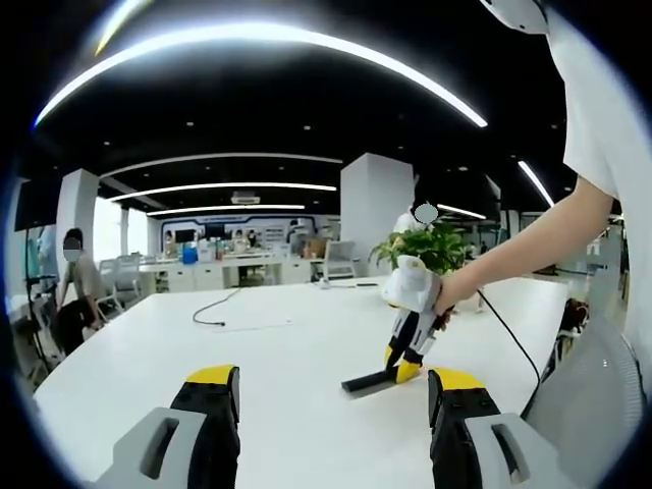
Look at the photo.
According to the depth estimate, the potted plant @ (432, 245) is 0.72 m from the camera.
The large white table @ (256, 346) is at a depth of 0.46 m.
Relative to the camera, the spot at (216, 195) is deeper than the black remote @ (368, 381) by 4.48 m.
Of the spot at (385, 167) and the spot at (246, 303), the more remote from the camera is the spot at (385, 167).
